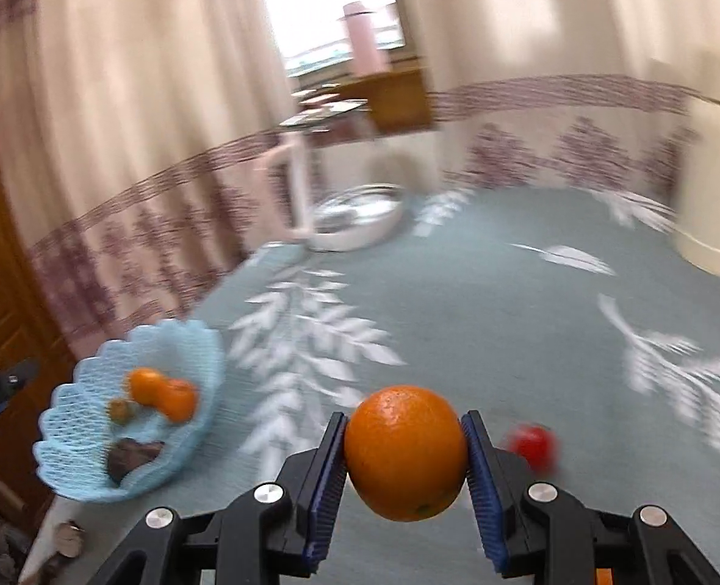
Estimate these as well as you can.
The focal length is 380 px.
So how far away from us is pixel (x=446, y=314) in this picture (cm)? 33
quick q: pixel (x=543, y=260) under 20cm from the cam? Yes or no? No
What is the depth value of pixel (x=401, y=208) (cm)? 52
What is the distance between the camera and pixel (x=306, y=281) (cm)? 45
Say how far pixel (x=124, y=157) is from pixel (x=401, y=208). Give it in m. 0.87
